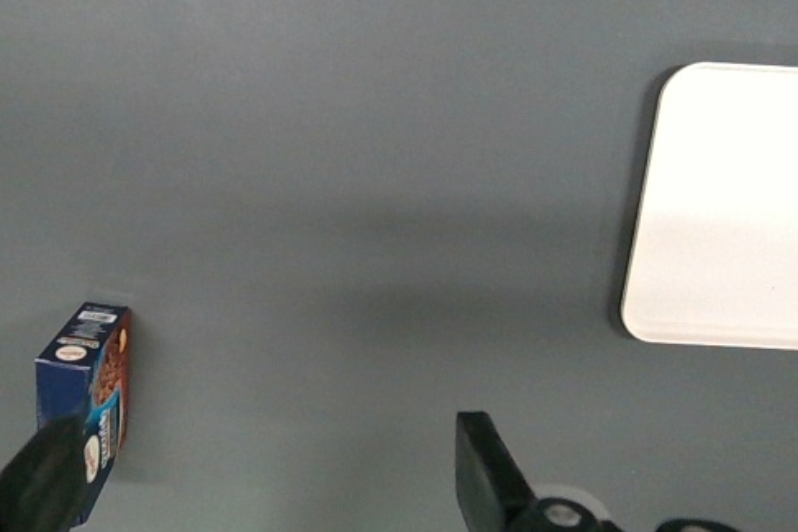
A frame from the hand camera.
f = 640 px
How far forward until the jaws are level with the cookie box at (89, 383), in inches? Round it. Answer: 13
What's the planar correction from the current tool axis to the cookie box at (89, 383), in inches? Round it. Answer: 7 left, then 6 down
